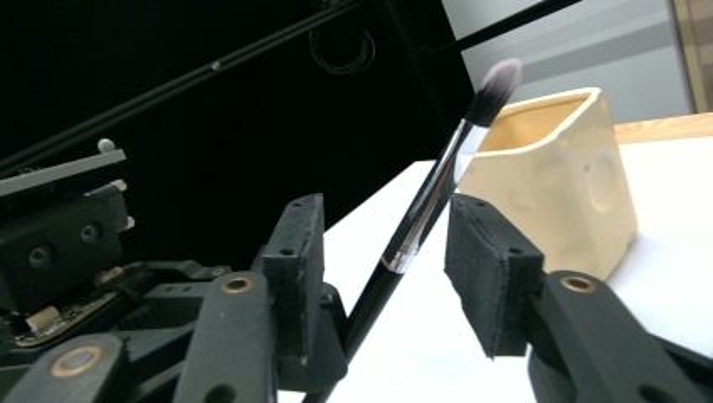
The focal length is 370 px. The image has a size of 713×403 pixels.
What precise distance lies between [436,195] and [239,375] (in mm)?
53

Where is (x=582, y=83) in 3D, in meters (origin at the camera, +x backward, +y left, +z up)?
(-1.325, -0.830, 0.432)

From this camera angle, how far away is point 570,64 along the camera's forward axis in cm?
132.0

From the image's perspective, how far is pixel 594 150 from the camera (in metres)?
0.20

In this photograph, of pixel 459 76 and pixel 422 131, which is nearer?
pixel 459 76

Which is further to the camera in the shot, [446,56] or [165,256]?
[446,56]

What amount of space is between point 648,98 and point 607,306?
1515 mm

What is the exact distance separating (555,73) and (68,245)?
62.82 inches

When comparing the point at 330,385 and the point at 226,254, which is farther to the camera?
the point at 226,254

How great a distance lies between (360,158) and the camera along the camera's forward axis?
162.2 centimetres

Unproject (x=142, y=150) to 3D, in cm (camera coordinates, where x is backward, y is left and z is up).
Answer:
(-119.5, 70.2, 16.7)

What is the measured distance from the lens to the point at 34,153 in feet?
3.41

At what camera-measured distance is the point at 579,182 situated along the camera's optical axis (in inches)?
7.84

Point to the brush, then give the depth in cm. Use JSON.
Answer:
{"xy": [438, 193], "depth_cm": 8.1}

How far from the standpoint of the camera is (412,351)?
10.14 inches

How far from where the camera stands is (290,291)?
73 millimetres

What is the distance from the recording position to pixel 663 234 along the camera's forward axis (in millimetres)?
240

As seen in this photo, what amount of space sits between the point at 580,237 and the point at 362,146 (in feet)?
4.73
